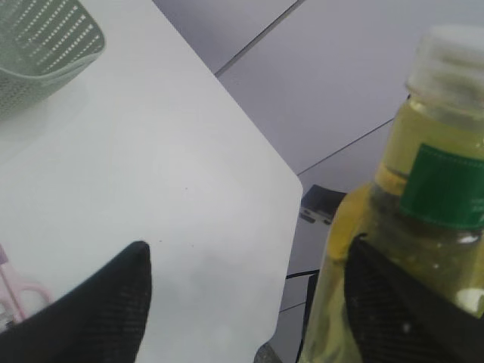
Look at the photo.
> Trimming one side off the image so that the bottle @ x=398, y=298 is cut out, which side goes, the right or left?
right
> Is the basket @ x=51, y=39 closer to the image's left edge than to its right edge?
yes
